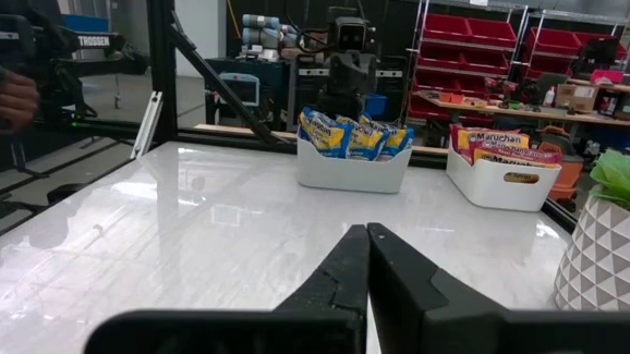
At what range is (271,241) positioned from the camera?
0.42 meters

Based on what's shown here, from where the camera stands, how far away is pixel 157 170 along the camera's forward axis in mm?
602

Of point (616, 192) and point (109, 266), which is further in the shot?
point (109, 266)

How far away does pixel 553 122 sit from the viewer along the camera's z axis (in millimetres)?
2920

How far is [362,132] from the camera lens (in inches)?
23.21

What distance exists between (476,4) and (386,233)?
4957 mm

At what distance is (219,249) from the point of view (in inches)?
15.70

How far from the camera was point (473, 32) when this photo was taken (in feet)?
13.17

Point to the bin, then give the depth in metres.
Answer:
(350, 173), 0.577 metres

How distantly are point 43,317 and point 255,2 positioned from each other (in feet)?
14.34

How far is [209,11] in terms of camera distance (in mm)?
4270

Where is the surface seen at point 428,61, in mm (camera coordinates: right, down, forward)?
(1354, -1372, 4117)

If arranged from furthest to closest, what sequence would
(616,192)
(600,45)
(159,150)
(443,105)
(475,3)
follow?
(475,3) > (600,45) > (443,105) > (159,150) > (616,192)

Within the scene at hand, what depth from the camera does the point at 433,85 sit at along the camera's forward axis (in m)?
4.20

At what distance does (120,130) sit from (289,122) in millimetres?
2149

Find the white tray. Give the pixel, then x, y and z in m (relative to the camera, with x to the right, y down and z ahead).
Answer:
(513, 186), at (0.317, 0.016, 0.546)

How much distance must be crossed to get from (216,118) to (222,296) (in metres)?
2.74

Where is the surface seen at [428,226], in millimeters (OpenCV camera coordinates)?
(164, 71, 500)

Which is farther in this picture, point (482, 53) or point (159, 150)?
point (482, 53)
